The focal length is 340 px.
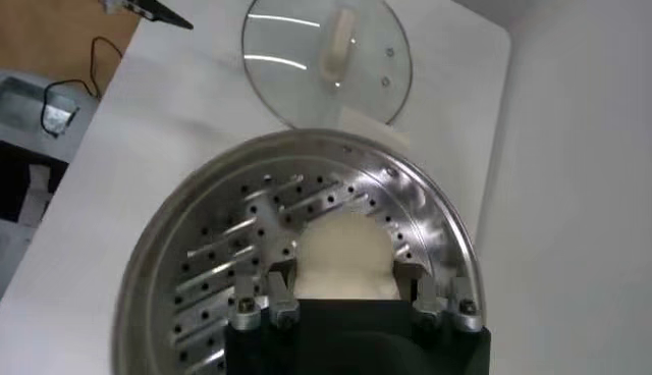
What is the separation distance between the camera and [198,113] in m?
0.476

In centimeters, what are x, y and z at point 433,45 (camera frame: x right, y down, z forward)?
(18.7, -26.3, 60.7)

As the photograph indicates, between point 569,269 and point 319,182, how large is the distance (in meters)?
0.329

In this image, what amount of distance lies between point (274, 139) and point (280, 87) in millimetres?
269

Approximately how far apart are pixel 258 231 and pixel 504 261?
0.391m

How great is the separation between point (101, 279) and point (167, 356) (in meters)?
0.201

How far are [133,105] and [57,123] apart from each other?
1.957 feet

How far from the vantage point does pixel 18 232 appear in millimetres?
796

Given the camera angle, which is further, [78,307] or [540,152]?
[540,152]

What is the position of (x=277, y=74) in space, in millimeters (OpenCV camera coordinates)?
(-80, -178, 515)

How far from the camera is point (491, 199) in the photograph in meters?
0.585

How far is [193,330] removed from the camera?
0.292 meters

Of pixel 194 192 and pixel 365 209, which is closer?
pixel 194 192

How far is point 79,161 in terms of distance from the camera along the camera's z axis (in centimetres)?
42.6

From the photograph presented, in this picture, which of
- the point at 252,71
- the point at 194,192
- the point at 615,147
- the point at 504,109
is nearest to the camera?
the point at 194,192

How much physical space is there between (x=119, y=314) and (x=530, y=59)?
732 mm

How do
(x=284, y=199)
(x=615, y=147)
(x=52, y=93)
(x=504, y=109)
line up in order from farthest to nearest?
(x=52, y=93)
(x=504, y=109)
(x=615, y=147)
(x=284, y=199)

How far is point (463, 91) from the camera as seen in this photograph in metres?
0.609

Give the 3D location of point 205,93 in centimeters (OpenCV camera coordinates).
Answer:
(-17.9, -14.1, 48.3)

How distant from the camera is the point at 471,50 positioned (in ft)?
2.065

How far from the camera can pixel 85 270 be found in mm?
408

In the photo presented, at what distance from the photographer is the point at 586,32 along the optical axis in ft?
1.706

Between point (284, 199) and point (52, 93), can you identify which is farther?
point (52, 93)
